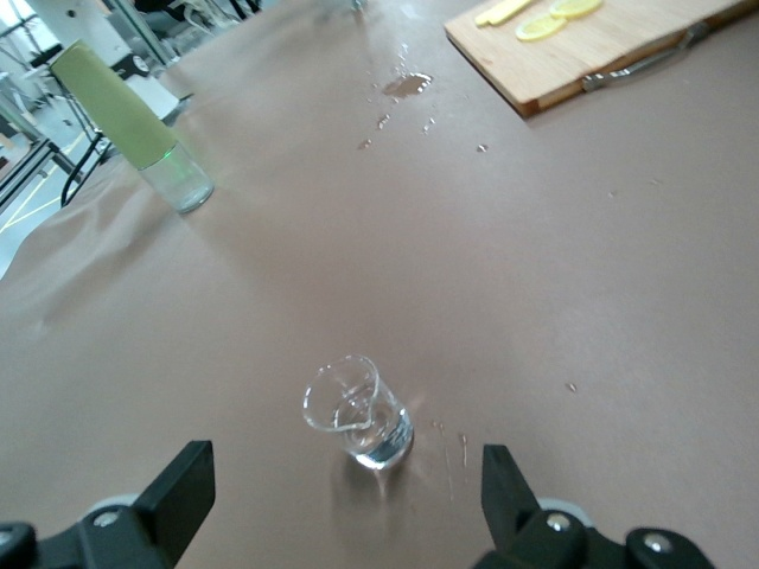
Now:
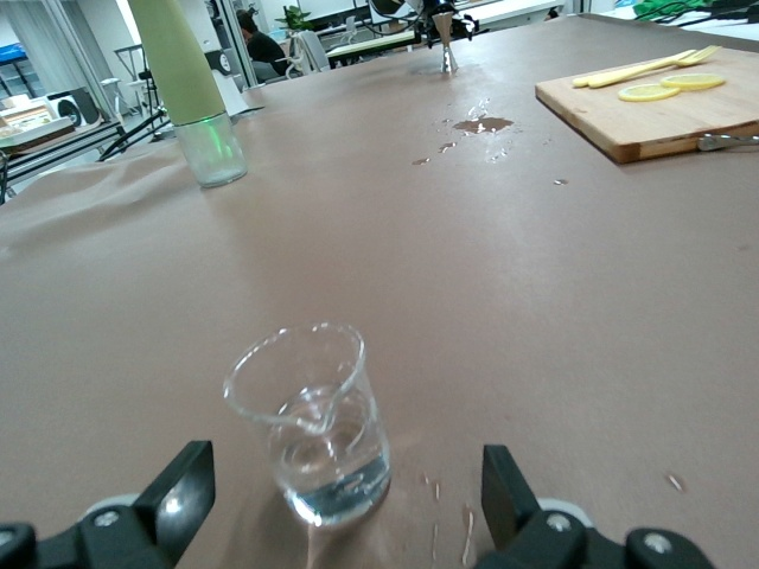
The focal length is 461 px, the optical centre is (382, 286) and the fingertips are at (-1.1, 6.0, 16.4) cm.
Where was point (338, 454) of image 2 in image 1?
[382, 428]
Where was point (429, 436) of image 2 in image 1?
[430, 396]
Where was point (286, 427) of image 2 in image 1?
[347, 430]
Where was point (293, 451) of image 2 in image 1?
[351, 430]
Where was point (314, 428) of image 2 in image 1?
[364, 425]
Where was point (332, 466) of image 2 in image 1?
[377, 433]
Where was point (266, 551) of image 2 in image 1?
[355, 490]
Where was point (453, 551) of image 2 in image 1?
[458, 460]
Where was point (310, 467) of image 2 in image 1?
[366, 441]
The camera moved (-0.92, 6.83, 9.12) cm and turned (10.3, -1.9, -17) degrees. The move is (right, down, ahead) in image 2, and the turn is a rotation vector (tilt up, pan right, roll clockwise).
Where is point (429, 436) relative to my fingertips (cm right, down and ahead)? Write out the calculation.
In image 1: (430, 396)
Lens distortion: small
With the camera's turn undone = (430, 396) rotated by (-10.3, 1.9, 17) degrees = (399, 500)
Shift in y = 500 - 436 = 64 px
Pixels from centre = 500 - 286 = 214 px
Depth = (focal length * move down - pixels from centre * move ahead) / shift = (461 * 6.83 - 214 * 9.12) / 64 = (3148.63 - 1951.68) / 64 = 1196.95 / 64 = 18.7 cm
Right of the camera = (x - centre x) * depth / focal length = (429 - 382) * 18.7 / 461 = 1.9 cm
Down from the camera = (y - centre y) * depth / focal length = (436 - 286) * 18.7 / 461 = 6.1 cm
From the fingertips = (right, down, depth) - fingertips = (1.9, 6.1, 18.7) - (-1.1, 6.0, 16.4) = (3.0, 0.1, 2.3) cm
Would closing now pinch that exact spot? no
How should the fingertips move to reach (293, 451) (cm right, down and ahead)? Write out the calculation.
In image 1: (351, 430)
Lens distortion: small
With the camera's turn undone = (351, 430) rotated by (-10.3, 1.9, 17) degrees = (308, 511)
Shift in y = 511 - 451 = 60 px
Pixels from centre = 511 - 286 = 225 px
Depth = (focal length * move down - pixels from centre * move ahead) / shift = (461 * 6.83 - 225 * 9.12) / 60 = (3148.63 - 2052) / 60 = 1096.63 / 60 = 18.3 cm
Right of the camera = (x - centre x) * depth / focal length = (293 - 382) * 18.3 / 461 = -3.5 cm
Down from the camera = (y - centre y) * depth / focal length = (451 - 286) * 18.3 / 461 = 6.5 cm
From the fingertips = (right, down, depth) - fingertips = (-3.5, 6.5, 18.3) - (-1.1, 6.0, 16.4) = (-2.4, 0.5, 1.9) cm
Would closing now pinch that exact spot? no
